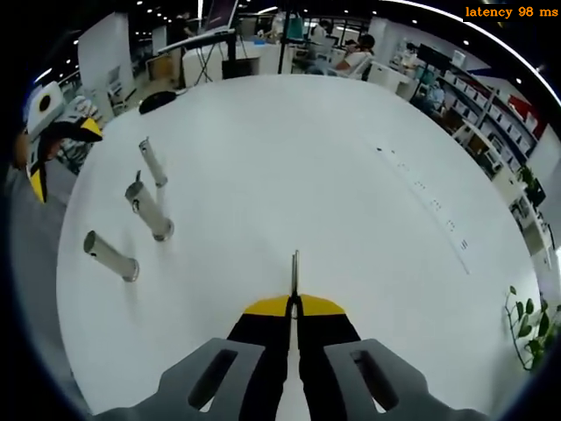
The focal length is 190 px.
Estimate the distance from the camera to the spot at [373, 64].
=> 216.3 centimeters
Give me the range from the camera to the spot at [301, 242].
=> 17.5 centimeters
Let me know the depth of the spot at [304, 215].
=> 19.3 centimeters
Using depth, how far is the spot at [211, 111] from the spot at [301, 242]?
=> 31.8 centimeters
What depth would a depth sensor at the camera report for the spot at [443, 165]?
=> 32.2 centimeters
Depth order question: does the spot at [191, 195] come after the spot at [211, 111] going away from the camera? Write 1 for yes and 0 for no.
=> 0
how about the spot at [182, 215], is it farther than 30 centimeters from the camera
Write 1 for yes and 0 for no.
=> 0
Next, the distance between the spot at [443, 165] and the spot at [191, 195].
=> 51.1 centimeters
